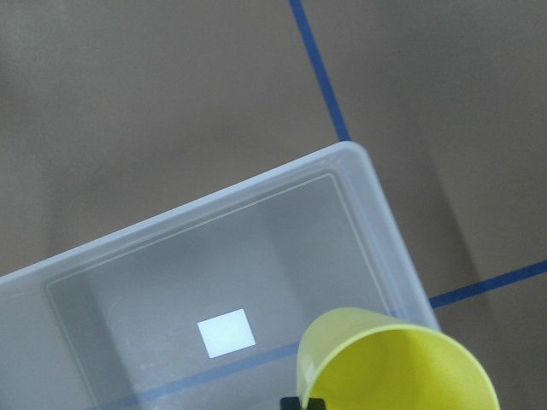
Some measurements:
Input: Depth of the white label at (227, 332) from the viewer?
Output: Around 367 millimeters
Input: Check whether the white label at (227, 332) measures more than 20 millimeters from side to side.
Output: Yes
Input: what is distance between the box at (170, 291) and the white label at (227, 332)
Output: Around 65 millimeters
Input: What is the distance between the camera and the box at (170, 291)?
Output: Around 369 millimeters
